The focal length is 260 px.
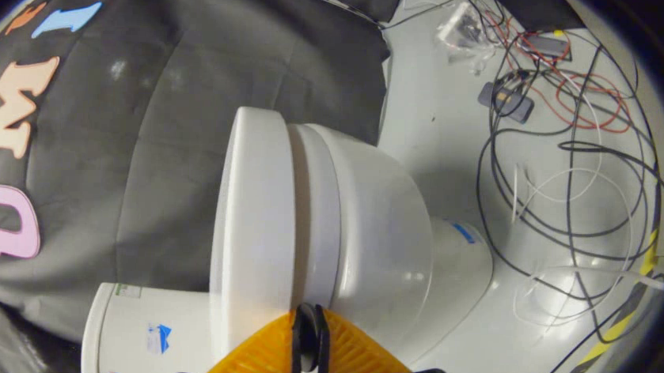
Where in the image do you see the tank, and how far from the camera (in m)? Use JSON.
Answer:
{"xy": [145, 344], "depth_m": 0.282}

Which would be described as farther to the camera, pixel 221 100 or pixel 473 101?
pixel 221 100

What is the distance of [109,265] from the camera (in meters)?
0.491

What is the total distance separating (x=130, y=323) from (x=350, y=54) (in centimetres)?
98.7

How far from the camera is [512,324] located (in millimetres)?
282

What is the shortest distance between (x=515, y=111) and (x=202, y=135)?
706 mm

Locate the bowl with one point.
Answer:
(374, 233)

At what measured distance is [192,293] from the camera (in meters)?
0.451

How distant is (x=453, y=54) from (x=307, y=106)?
444mm

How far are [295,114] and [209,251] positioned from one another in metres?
0.497

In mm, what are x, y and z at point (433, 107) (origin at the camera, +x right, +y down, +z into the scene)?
(256, -231, 593)

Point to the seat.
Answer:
[311, 209]

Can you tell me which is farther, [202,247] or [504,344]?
[202,247]

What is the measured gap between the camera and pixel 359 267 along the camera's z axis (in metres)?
0.137

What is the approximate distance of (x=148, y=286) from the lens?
0.553 metres

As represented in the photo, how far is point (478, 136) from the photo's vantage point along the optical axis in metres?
0.466

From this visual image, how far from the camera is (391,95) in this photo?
29.67 inches

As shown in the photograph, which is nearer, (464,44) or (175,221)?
(464,44)

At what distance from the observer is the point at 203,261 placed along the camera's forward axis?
0.628 m

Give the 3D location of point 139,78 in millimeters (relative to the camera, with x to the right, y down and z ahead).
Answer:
(-490, -350, 486)

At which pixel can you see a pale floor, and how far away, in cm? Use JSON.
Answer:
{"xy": [430, 114], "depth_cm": 59.9}
